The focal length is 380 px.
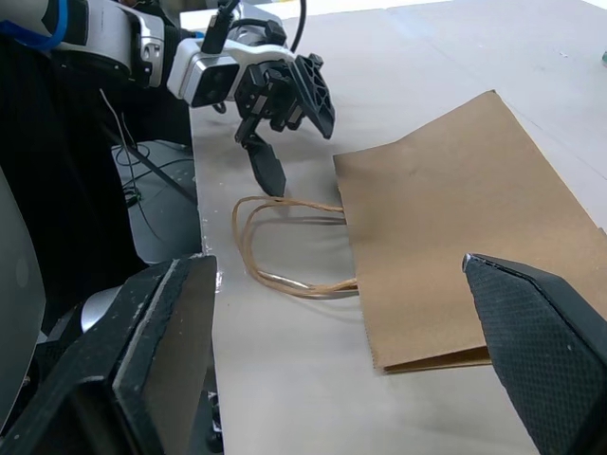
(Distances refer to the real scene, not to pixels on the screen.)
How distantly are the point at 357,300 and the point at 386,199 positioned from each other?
0.088m

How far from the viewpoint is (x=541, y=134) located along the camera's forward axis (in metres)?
0.394

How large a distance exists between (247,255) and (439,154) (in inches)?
6.81

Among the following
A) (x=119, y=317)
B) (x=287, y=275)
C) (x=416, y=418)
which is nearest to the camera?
(x=119, y=317)

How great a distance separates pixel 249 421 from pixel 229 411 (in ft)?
0.042

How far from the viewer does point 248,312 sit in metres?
0.254

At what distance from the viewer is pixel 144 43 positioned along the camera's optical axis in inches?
12.81

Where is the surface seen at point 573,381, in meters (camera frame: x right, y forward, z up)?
(0.046, 0.063, -0.025)

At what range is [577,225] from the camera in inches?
8.75

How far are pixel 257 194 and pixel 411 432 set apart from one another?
0.225 meters

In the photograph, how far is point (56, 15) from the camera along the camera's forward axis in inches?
10.70

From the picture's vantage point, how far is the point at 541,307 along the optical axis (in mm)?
71

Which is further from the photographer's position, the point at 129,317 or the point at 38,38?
the point at 38,38

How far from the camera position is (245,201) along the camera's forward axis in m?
0.337

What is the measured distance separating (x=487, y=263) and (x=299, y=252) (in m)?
0.205

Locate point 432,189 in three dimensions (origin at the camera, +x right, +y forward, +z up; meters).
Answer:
(0.100, 0.286, 0.031)

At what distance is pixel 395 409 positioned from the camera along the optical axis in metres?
0.205

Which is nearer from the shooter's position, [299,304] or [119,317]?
[119,317]

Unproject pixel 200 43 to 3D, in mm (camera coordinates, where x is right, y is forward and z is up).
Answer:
(-76, 279, 141)

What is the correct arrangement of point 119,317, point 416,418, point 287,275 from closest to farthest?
point 119,317, point 416,418, point 287,275

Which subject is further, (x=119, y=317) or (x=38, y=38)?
(x=38, y=38)

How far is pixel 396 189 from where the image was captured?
0.301 meters

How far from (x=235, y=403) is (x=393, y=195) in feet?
0.617
